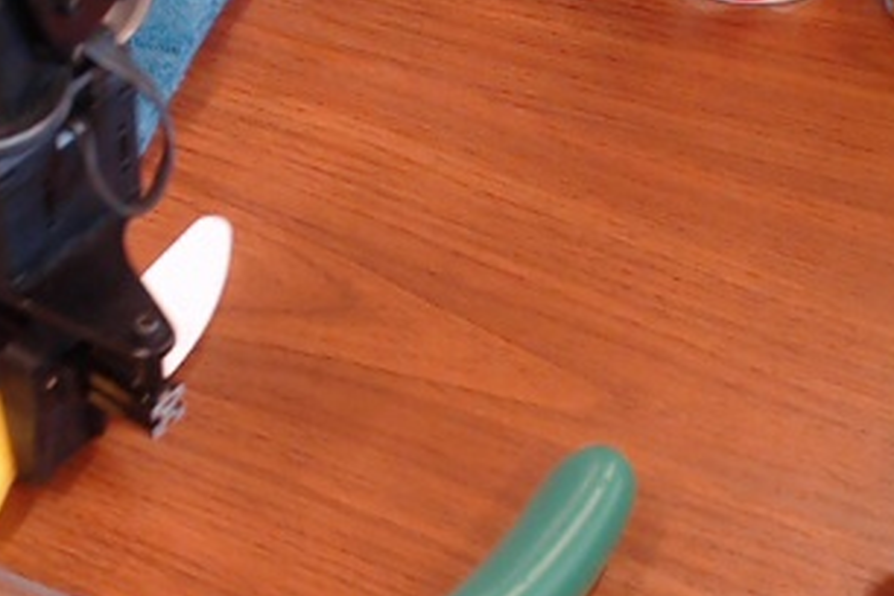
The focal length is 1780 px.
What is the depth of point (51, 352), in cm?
40.3
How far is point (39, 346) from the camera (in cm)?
40.5
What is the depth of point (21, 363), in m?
0.402
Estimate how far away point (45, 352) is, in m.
0.403
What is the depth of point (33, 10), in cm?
36.1
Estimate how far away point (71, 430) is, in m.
0.438
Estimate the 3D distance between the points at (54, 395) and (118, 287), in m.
0.031
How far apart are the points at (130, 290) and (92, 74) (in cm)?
4.9
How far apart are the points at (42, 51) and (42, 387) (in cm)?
8.0
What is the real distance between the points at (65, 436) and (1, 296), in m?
0.054
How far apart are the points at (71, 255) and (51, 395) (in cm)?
3.3
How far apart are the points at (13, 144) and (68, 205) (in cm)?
3.4
